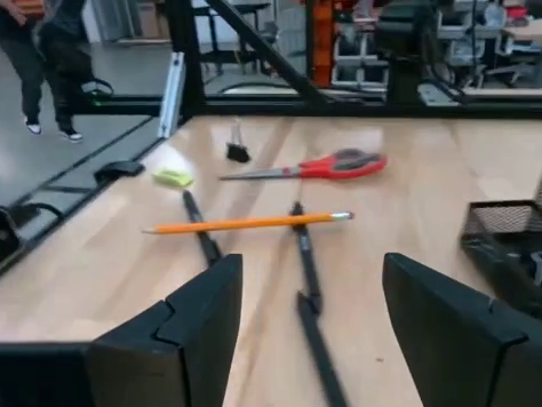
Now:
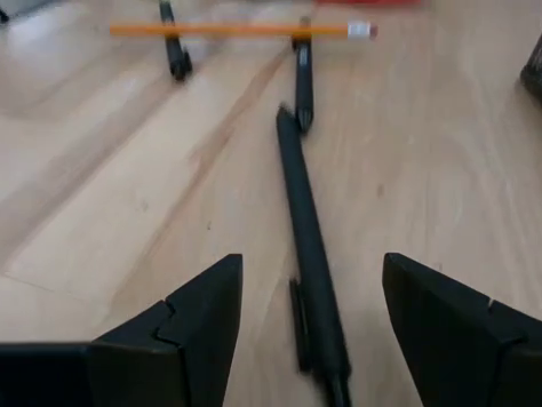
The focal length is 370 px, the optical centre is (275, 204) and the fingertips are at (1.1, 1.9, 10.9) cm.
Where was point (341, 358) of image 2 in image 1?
out of view
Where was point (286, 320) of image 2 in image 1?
out of view
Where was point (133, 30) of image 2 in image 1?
[173, 229]
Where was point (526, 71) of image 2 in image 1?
[461, 239]
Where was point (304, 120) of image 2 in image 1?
[317, 304]
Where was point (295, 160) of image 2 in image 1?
[315, 335]
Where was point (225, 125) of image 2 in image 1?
[260, 311]
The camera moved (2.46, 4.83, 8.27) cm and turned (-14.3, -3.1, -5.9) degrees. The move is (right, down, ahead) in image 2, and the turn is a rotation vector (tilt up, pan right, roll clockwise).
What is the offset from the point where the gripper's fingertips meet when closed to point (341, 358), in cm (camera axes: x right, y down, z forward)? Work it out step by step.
In image 1: out of view, so can't triangulate
Estimated depth: about 10.0 cm
Right of the camera = (x - centre x) * depth / focal length = (341 - 275) * 10.0 / 370 = 1.8 cm
Down from the camera = (y - centre y) * depth / focal length = (358 - 204) * 10.0 / 370 = 4.2 cm
From the fingertips = (right, down, depth) - fingertips = (1.8, 4.2, 10.0) - (1.1, 1.9, 10.9) = (0.7, 2.3, -0.9) cm
Would closing now pinch that exact spot? no
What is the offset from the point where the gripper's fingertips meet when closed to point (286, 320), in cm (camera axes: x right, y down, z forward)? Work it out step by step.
In image 1: out of view, so can't triangulate
Estimated depth: about 11.3 cm
Right of the camera = (x - centre x) * depth / focal length = (286 - 275) * 11.3 / 370 = 0.3 cm
Down from the camera = (y - centre y) * depth / focal length = (320 - 204) * 11.3 / 370 = 3.5 cm
From the fingertips = (right, down, depth) - fingertips = (0.3, 3.5, 11.3) - (1.1, 1.9, 10.9) = (-0.8, 1.6, 0.4) cm
Would closing now pinch that exact spot? maybe
